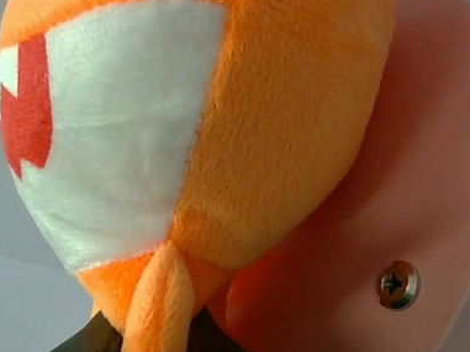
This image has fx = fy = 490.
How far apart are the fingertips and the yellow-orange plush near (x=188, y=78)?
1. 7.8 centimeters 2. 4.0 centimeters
1
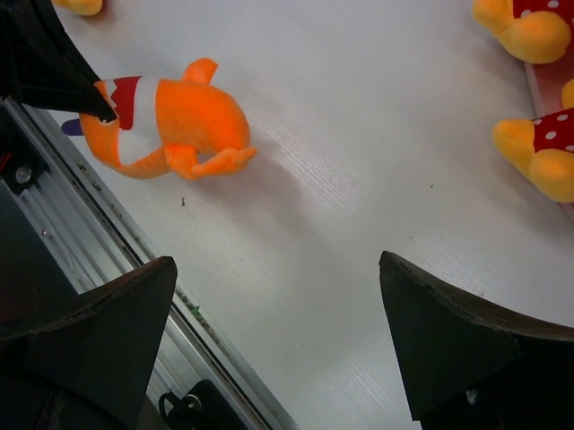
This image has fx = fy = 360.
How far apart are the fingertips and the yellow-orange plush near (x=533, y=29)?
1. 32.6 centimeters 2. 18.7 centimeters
1
